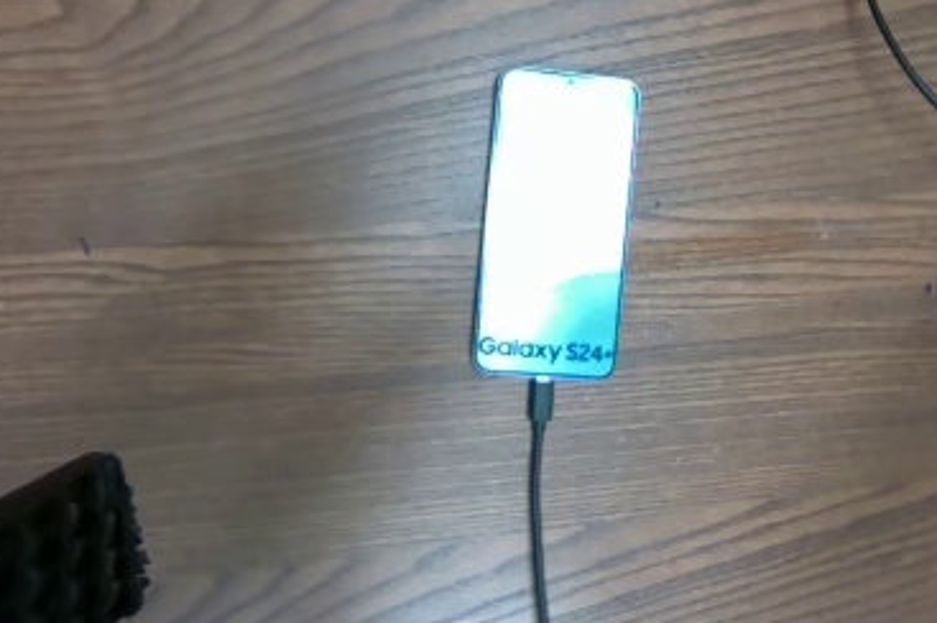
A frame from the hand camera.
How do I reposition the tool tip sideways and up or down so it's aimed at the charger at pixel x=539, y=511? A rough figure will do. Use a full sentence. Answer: The sideways and vertical offset from the gripper's axis to the charger at pixel x=539, y=511 is 0 centimeters to the right and 26 centimeters down.
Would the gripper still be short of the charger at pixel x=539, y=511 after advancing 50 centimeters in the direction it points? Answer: Nope.
